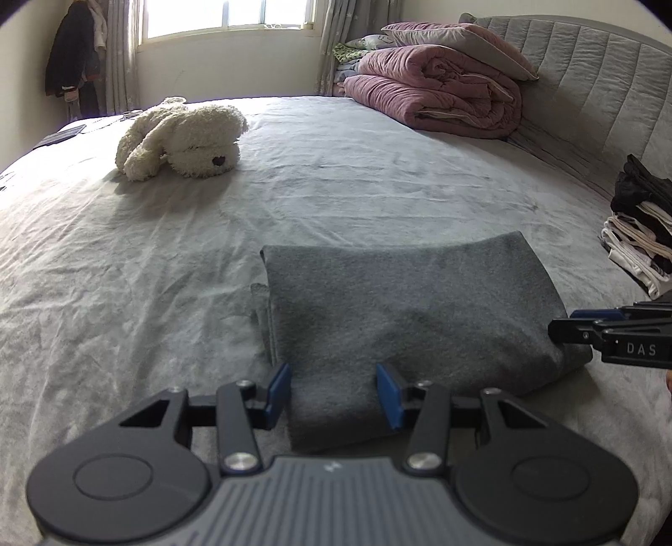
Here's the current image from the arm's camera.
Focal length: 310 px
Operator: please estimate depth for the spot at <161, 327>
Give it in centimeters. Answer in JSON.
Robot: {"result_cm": 21}
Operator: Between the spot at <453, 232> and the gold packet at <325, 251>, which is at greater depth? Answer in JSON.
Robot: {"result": null}
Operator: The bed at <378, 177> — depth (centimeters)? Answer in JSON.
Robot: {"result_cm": 48}
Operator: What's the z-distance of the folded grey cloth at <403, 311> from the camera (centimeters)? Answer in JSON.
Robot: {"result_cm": 20}
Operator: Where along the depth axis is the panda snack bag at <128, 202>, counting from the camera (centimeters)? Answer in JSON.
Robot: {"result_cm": null}
